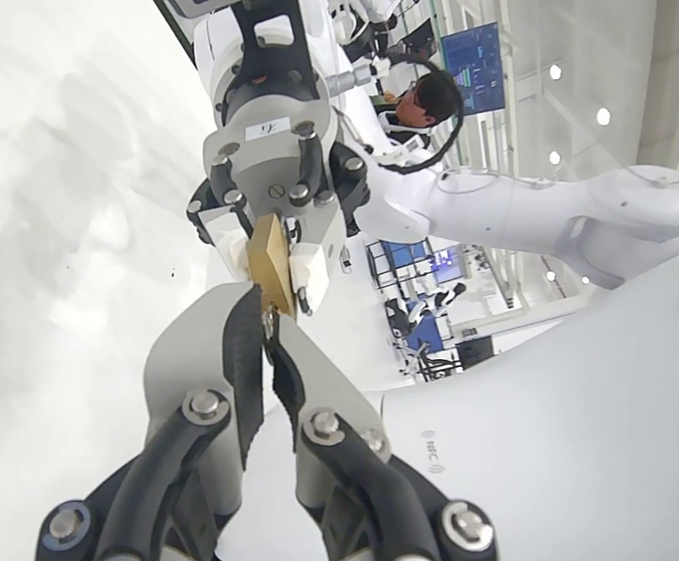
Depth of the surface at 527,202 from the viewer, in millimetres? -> Estimated at 522 mm.
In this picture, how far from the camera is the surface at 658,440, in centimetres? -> Around 29.6 cm.
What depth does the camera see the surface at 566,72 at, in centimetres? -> It's 573.0 cm away.
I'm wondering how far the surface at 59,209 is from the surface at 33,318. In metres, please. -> Estimated: 0.087 m.
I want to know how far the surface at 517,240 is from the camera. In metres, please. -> I'd estimate 0.540 m.
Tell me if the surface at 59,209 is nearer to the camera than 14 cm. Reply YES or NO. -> NO
